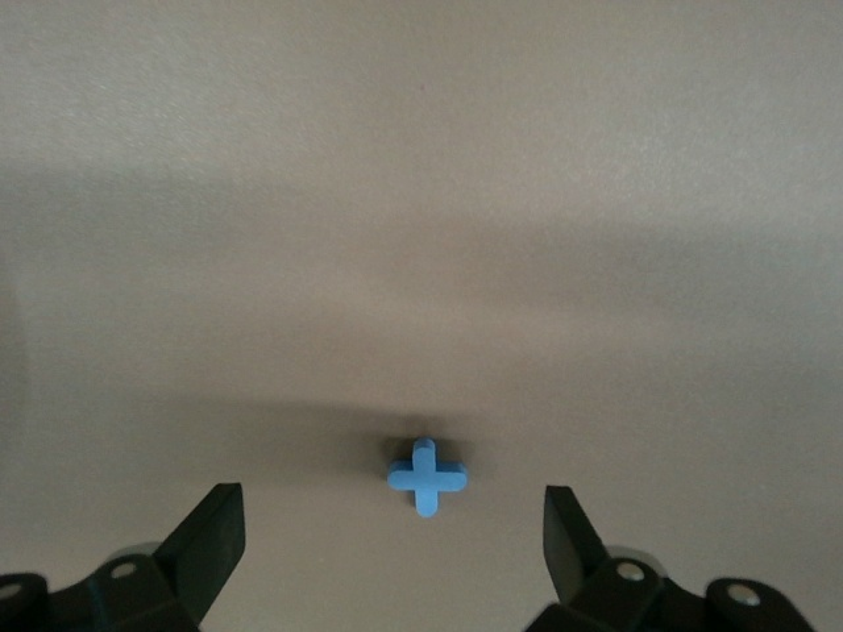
1. State the distance between the gripper fingertips and the small blue cross-shaped letter at (424, 477). Reply in plain English.
The small blue cross-shaped letter at (424, 477) is located 30mm from the end effector's fingertips.
